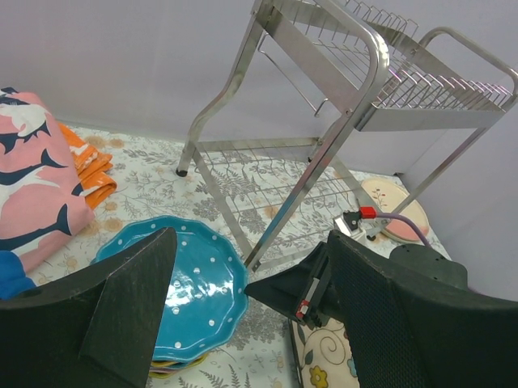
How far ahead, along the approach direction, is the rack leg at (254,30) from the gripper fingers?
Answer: 33.5 centimetres
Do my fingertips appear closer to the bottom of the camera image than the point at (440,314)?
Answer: no
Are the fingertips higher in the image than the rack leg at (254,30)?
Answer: no
